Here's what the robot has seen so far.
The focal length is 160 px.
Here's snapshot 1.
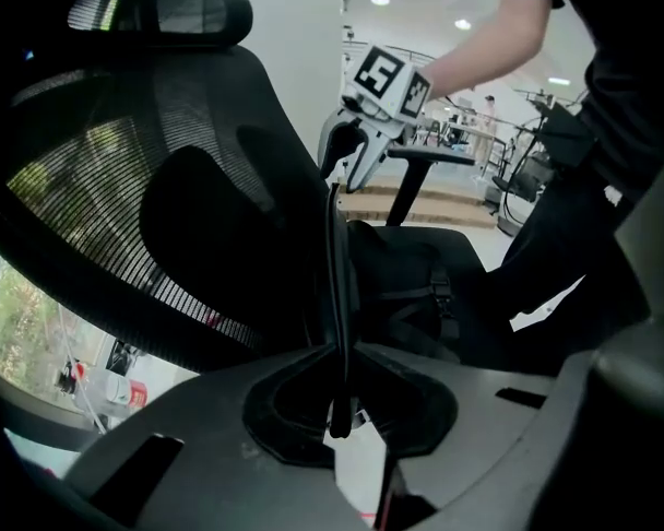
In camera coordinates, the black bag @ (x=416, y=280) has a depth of 13.8 inches.
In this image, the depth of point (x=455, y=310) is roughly 11.8 inches.
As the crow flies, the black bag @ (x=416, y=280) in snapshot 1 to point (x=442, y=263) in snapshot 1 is 3.9 inches.
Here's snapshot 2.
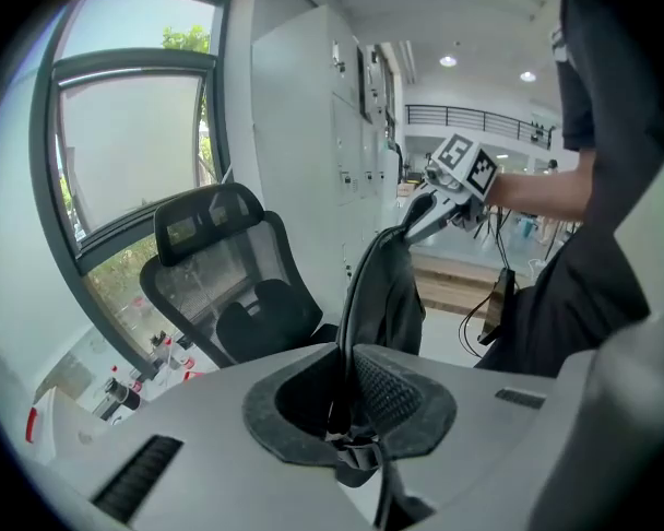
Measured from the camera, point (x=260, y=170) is 28.3 inches away.
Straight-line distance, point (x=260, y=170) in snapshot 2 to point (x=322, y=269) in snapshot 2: 23.2 inches.
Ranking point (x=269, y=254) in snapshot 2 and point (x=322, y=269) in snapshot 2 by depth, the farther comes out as point (x=322, y=269) in snapshot 2.
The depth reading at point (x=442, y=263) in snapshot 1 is 14.6 inches.
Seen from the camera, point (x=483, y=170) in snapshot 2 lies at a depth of 6.3 inches.
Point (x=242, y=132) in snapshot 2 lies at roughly 25.7 inches from the camera.
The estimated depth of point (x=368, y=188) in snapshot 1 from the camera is 58.6 inches.
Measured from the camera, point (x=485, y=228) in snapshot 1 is 53.8 inches away.
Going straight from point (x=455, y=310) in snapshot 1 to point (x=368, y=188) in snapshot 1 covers 57.6 inches.
